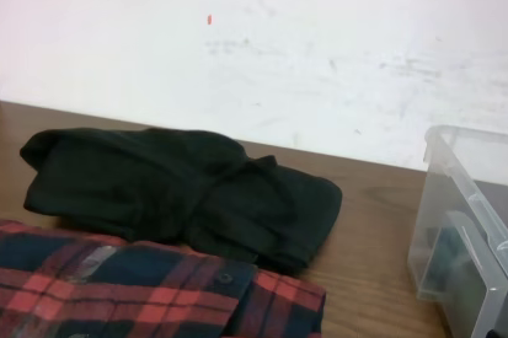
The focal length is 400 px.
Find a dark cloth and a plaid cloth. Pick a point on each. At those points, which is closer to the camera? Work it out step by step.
Dark cloth: pixel (156, 184), depth: about 35.1 cm
Plaid cloth: pixel (9, 285), depth: about 23.7 cm
Compare the depths: 23.7 < 35.1
Answer: plaid cloth
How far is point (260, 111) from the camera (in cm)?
59.4
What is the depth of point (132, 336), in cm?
20.7
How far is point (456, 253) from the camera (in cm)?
29.7
